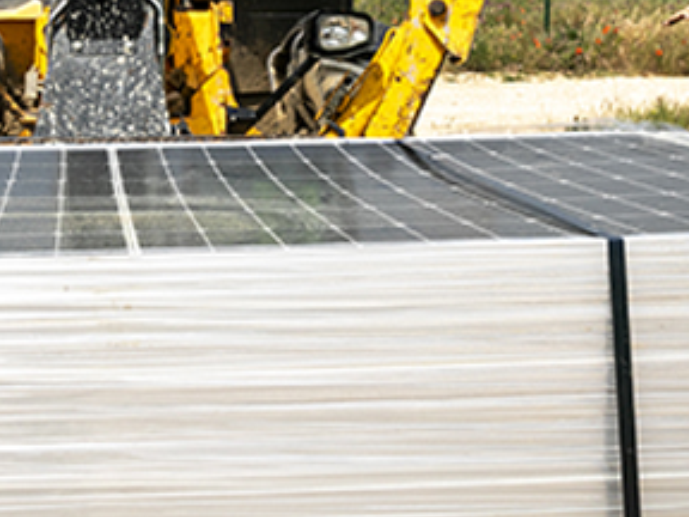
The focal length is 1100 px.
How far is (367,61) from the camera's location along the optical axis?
6995 mm

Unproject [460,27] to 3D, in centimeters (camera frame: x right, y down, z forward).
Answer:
(63, -127, 615)

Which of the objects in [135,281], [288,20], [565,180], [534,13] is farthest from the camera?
[534,13]

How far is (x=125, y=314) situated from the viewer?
2116 millimetres

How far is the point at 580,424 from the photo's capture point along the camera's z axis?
2392mm

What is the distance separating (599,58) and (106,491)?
1765cm

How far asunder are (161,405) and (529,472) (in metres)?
0.76

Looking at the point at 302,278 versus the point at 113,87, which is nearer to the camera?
the point at 302,278

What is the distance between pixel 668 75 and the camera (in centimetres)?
1844

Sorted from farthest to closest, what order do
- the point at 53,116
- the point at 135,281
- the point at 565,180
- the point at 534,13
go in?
1. the point at 534,13
2. the point at 53,116
3. the point at 565,180
4. the point at 135,281

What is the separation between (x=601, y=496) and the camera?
2431mm

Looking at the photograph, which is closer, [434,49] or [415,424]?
[415,424]

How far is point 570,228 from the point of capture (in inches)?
97.2

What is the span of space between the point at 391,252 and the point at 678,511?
2.60ft

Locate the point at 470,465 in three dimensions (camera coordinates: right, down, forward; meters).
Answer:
(0.23, 0.40, 2.35)

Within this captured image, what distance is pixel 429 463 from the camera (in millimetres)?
2323

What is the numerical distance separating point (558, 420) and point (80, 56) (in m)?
4.01

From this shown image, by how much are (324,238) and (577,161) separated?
120cm

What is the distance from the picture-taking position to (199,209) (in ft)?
8.58

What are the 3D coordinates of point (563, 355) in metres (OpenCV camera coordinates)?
(0.42, 0.18, 2.37)

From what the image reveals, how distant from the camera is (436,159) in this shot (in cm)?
331

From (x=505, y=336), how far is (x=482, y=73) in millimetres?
16660

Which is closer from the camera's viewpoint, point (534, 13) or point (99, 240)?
point (99, 240)
